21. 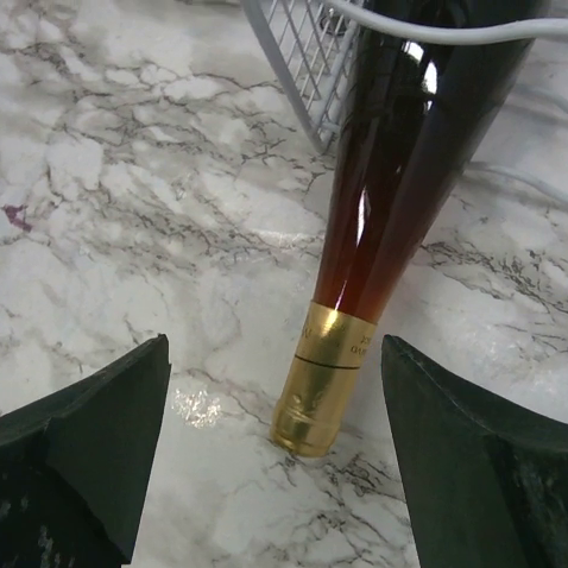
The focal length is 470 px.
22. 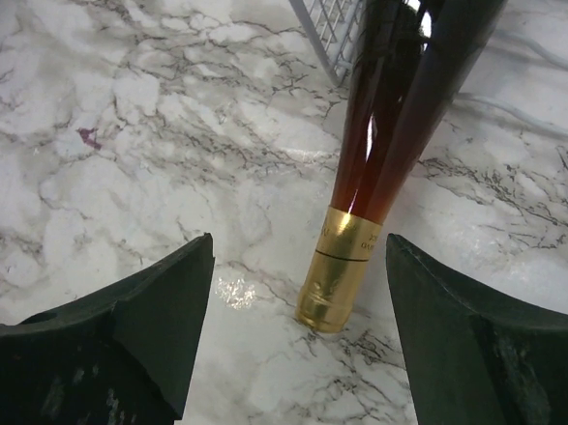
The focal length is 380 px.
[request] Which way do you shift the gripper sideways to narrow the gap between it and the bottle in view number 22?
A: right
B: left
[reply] A
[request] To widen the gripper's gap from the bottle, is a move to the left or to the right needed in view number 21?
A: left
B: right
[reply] A
